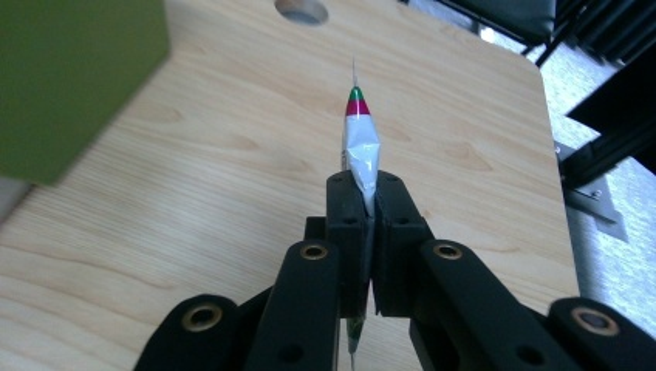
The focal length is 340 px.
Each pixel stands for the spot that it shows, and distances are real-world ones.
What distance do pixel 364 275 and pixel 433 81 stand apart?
10.05 inches

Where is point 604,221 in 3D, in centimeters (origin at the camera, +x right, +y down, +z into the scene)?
(103.2, 13.7, 124.4)

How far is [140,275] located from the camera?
0.15 metres

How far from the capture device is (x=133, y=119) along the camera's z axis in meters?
0.20

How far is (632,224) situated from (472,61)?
1.42 m

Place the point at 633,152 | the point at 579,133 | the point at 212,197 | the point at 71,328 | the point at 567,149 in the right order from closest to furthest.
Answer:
the point at 71,328 → the point at 212,197 → the point at 633,152 → the point at 567,149 → the point at 579,133

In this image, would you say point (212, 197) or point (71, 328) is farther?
point (212, 197)

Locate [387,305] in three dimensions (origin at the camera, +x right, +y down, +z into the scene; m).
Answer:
(0.015, 0.029, 0.082)

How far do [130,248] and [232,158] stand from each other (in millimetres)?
73

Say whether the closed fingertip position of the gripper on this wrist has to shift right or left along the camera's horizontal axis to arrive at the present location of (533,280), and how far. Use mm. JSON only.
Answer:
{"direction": "right", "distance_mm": 120}

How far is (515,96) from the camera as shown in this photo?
1.043 feet

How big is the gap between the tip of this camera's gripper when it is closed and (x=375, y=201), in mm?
22

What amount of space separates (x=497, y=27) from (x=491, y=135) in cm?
78.2

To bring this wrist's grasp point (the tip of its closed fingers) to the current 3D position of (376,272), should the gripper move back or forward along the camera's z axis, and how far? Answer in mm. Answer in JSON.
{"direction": "back", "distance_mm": 28}

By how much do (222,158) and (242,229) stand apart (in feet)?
0.16

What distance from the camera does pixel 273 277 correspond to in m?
0.17

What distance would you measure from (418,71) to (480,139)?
0.08 m

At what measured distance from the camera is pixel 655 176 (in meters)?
1.49

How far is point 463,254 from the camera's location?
71 mm

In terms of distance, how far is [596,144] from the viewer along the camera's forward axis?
1185 mm

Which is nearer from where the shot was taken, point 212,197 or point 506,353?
point 506,353

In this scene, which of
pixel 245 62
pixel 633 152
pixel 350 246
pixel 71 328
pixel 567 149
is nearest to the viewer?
pixel 350 246

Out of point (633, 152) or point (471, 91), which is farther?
point (633, 152)

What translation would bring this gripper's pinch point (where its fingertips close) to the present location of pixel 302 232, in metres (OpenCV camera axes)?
(-0.023, 0.020, 0.075)

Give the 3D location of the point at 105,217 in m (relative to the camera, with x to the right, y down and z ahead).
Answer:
(-0.109, 0.016, 0.164)

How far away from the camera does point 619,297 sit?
107.3 cm

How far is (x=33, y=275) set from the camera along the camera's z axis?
0.14m
